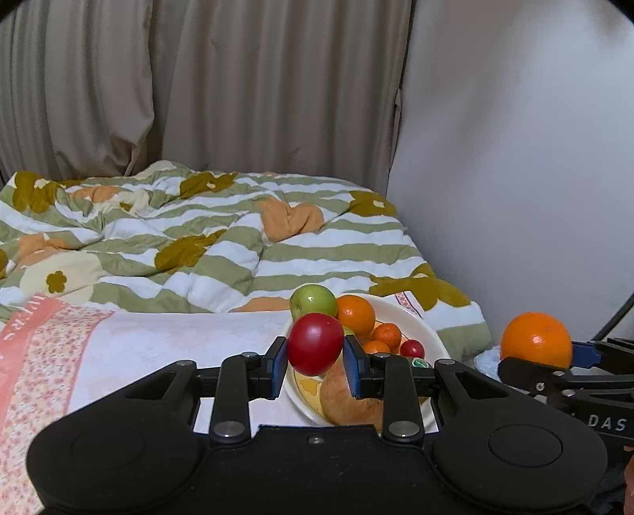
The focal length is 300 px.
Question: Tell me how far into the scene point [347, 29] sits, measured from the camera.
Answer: About 102.5 centimeters

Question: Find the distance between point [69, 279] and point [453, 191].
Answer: About 119.9 centimeters

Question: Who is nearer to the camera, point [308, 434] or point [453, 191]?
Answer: Point [308, 434]

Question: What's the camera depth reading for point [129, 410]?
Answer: About 5.8 centimeters

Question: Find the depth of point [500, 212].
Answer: About 72.6 centimeters

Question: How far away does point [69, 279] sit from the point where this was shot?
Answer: About 57.3 centimeters

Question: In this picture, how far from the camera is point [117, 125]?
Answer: About 95.8 centimeters

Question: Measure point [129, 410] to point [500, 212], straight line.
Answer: About 89.7 centimeters

